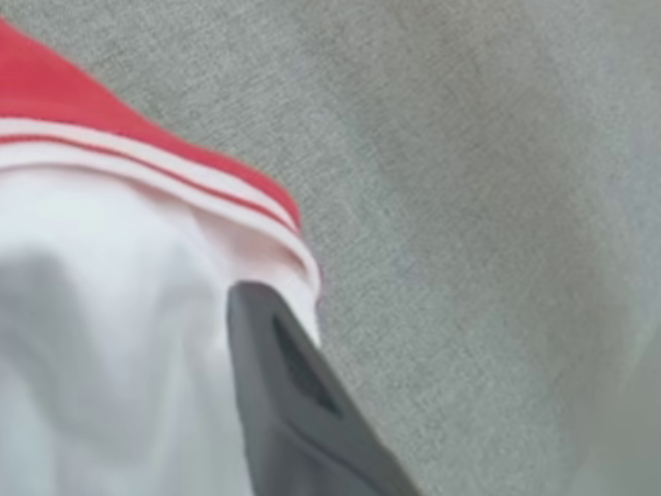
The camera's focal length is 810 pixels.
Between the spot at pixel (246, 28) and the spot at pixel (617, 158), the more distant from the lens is the spot at pixel (617, 158).
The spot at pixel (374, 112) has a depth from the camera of 25 cm.
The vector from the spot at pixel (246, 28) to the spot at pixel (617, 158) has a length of 17 cm.
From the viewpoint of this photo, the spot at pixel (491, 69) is 30 cm away.
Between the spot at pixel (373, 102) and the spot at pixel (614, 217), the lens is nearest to the spot at pixel (373, 102).
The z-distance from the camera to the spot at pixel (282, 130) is 22 cm.
